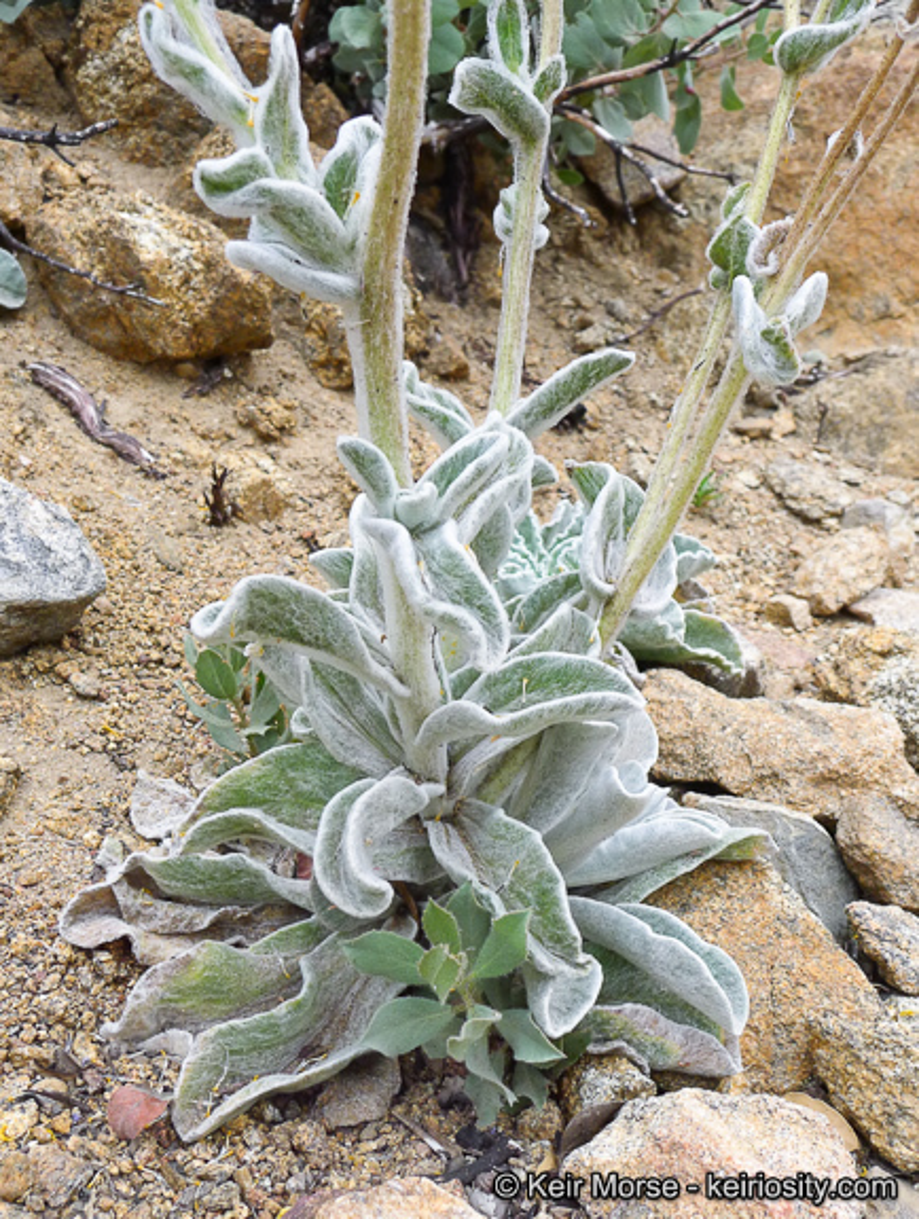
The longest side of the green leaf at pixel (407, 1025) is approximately 0.039 meters.
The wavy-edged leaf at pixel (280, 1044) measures 0.038 meters across.
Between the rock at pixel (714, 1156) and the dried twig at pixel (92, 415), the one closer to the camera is the rock.
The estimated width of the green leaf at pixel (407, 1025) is 0.021 meters.
